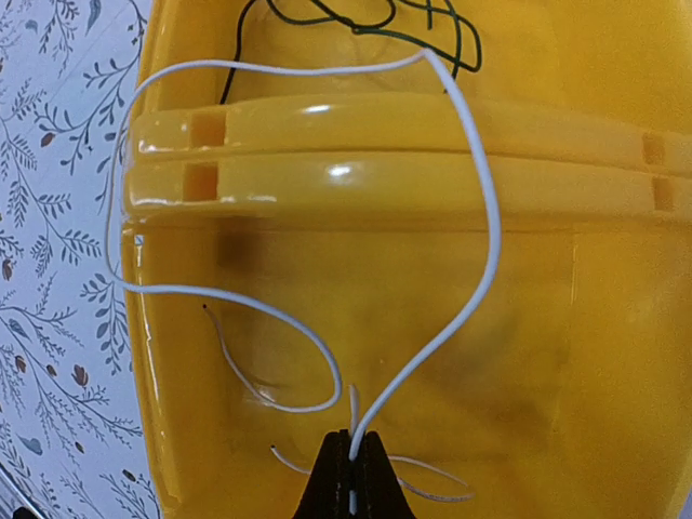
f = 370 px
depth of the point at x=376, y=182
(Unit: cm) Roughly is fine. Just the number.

7

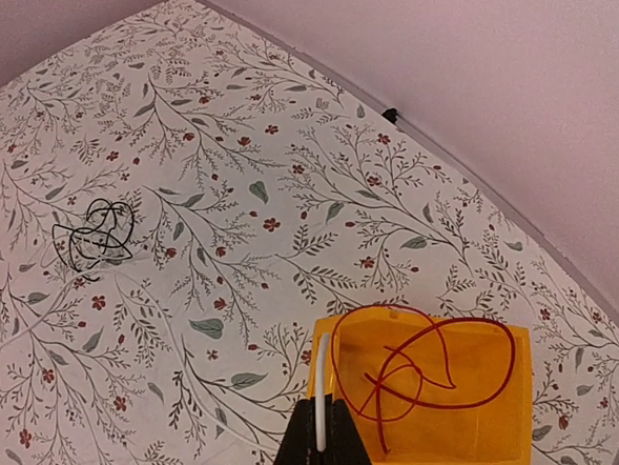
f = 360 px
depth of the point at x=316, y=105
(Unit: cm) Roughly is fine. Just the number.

48

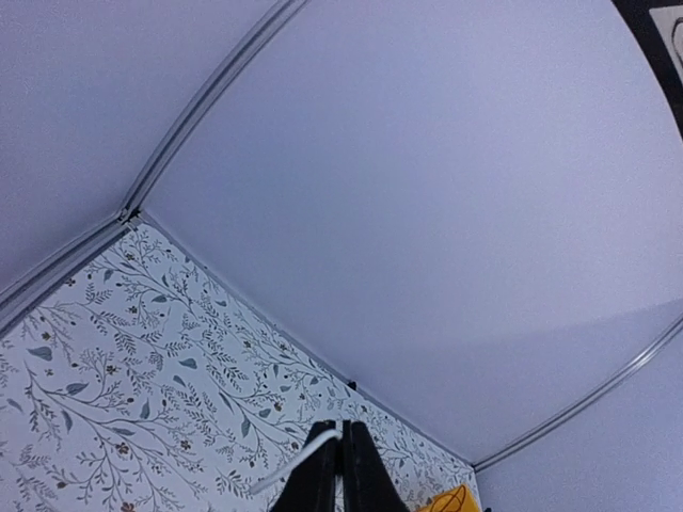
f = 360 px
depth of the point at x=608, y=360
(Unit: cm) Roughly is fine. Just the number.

78

